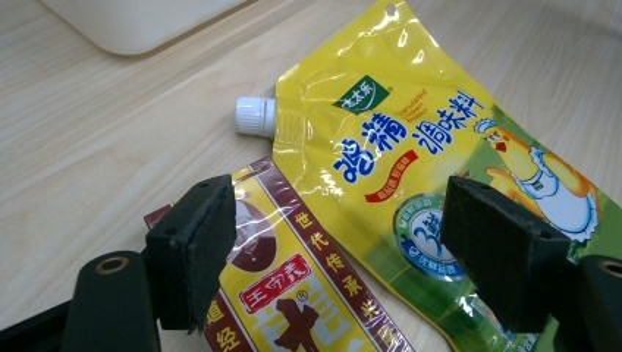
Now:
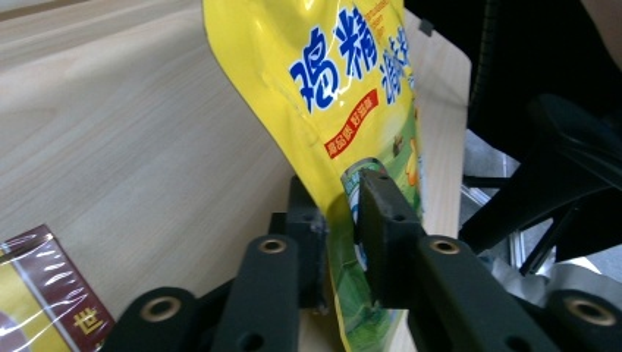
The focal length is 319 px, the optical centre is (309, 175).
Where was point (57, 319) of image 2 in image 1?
[286, 215]
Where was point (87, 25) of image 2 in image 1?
[265, 17]
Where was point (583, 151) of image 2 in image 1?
out of view
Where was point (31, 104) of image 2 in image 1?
[239, 79]
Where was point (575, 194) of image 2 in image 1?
out of view
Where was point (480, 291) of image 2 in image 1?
on the gripper
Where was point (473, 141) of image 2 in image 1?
out of view
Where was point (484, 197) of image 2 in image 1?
out of view
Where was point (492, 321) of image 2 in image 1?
on the gripper
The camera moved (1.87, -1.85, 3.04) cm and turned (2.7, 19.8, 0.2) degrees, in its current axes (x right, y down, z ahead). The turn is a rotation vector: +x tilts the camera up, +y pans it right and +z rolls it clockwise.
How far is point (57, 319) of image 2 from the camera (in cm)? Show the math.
Match in image 1: (286, 215)
Lens distortion: small
Without the rotation = (286, 215) rotated by (-2.7, -19.8, -0.2) degrees = (167, 235)
Disparity in x = 167 − 57 = 110 px
Pixels from centre = 167 − 309 = -142 px
Depth = (focal length × move right − pixels from centre × move ahead) / disparity = (319 × 1.87 − (-142) × 3.04) / 110 = (596.53 − (-431.68)) / 110 = 1028.21 / 110 = 9.3 cm
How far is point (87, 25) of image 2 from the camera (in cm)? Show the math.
Match in image 1: (265, 17)
Lens distortion: small
Without the rotation = (265, 17) rotated by (-2.7, -19.8, -0.2) degrees = (144, 19)
Disparity in x = 144 − 87 = 57 px
Pixels from centre = 144 − 309 = -165 px
Depth = (focal length × move right − pixels from centre × move ahead) / disparity = (319 × 1.87 − (-165) × 3.04) / 57 = (596.53 − (-501.6)) / 57 = 1098.13 / 57 = 19.3 cm
